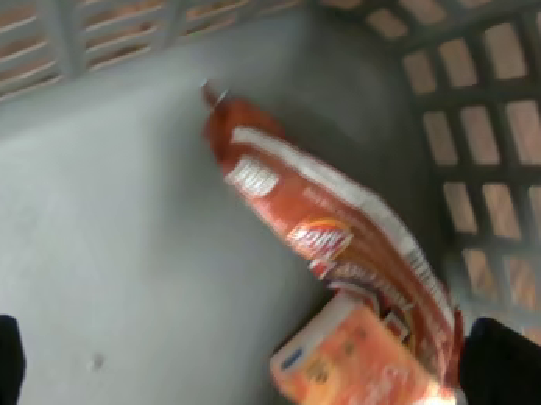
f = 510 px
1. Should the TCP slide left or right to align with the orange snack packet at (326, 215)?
Looks like right.
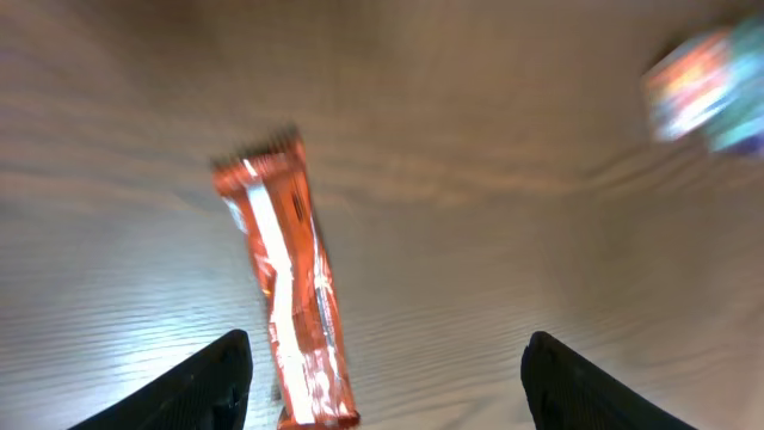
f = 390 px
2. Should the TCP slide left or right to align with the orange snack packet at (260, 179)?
Looks like left.
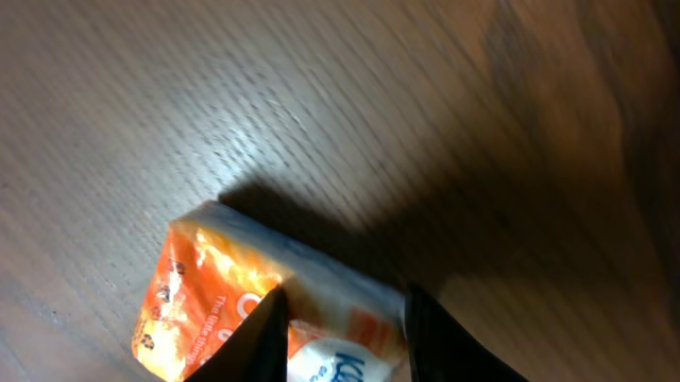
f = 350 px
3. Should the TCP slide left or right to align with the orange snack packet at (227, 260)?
Looks like left.
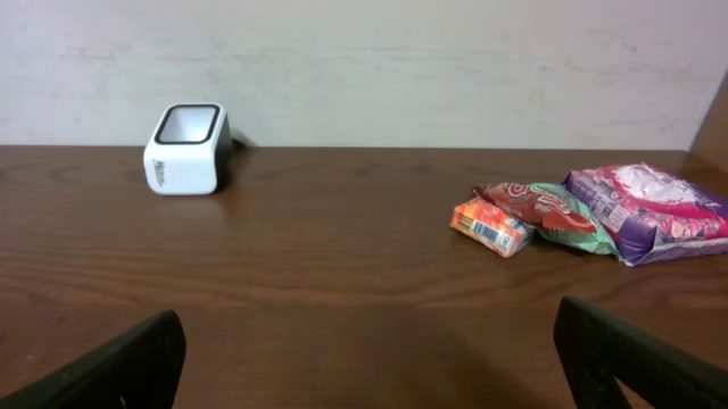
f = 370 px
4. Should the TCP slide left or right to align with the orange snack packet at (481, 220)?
Looks like right.
